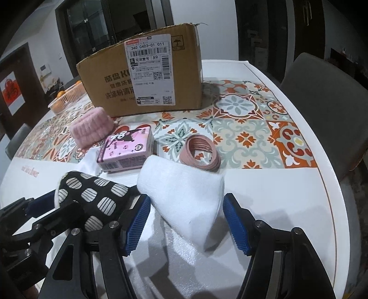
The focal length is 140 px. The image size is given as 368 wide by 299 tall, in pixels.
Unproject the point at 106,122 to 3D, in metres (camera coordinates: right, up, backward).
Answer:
(-0.141, 0.063, -0.217)

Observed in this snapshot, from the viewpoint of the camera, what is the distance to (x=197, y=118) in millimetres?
221

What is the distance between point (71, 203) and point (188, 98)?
0.216 m

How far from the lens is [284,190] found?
0.408 ft

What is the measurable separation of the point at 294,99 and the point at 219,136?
1.000ft

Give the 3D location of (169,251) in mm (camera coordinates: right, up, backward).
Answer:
(-14, -83, -106)

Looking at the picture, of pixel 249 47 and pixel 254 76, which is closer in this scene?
pixel 254 76

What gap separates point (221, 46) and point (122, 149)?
1399 mm

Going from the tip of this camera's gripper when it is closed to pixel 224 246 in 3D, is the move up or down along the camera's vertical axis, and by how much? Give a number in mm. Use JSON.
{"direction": "down", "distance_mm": 40}

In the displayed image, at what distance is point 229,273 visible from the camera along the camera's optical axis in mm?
86

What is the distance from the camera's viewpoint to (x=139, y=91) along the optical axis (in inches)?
8.49

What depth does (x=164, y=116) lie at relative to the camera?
0.239 m

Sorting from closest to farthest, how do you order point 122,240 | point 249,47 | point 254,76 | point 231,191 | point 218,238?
point 122,240 → point 218,238 → point 231,191 → point 254,76 → point 249,47

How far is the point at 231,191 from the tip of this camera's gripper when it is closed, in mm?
46

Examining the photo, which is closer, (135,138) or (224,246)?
(224,246)

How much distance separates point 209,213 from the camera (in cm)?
9.2

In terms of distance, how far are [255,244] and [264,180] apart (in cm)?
9.3

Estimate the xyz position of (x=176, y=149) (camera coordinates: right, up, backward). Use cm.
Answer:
(-1.2, 1.1, -18.4)

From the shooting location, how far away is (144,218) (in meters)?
0.098

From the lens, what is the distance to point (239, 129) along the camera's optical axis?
193 millimetres

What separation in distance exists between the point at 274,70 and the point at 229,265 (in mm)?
3388

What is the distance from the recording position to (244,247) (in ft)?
0.211

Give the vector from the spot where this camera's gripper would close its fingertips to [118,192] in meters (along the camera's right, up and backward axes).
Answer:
(-0.071, 0.002, -0.003)

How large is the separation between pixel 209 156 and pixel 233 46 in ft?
4.548

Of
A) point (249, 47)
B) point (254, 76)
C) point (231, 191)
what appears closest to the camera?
point (231, 191)

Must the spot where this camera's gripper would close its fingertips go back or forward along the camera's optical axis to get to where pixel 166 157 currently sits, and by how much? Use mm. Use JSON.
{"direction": "forward", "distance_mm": 48}

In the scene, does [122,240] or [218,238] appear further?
[218,238]
